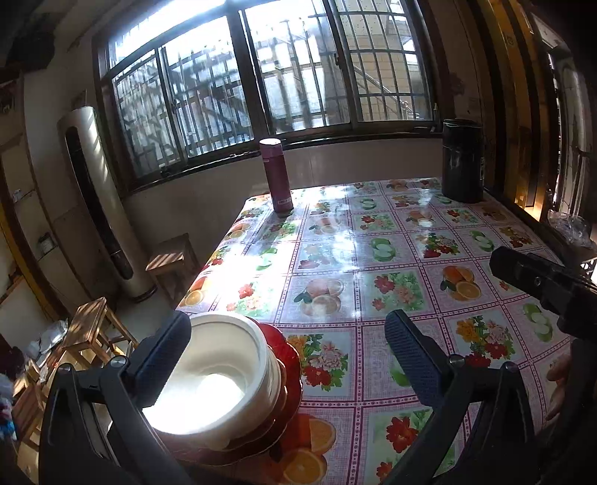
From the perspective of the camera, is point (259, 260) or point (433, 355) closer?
point (433, 355)

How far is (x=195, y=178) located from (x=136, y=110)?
88.6cm

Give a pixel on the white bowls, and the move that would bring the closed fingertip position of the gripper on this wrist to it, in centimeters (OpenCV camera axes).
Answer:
(212,377), offset (-8.3, 11.3, 8.6)

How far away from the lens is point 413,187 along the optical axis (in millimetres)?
665

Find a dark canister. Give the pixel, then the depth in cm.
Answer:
[463, 160], 47.2 cm

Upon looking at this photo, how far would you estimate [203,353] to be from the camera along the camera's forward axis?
23.5cm

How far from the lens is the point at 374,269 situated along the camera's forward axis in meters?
0.387

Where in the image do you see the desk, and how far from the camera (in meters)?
(373, 261), 0.407 meters

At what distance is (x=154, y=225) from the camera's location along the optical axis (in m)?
1.724

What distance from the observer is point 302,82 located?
1.218 metres

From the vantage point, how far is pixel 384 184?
2.386 feet

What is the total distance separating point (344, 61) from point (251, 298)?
1.469m

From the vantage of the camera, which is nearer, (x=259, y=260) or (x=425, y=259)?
(x=425, y=259)

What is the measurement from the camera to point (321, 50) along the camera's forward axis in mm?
1075

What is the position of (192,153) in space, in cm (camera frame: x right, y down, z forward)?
(-71.2, -69.0, 154.6)

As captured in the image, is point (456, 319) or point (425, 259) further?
point (425, 259)

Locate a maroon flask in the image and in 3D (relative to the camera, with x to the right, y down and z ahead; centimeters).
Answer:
(277, 177), at (-2.7, -19.4, 64.6)

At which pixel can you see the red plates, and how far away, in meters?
[287,373], 0.217 meters

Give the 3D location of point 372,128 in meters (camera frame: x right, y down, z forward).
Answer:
(0.544, -0.743, 1.263)

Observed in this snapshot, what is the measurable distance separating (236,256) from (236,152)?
1186mm

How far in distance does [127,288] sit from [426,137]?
2.509 meters

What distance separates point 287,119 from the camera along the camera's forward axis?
4.487ft
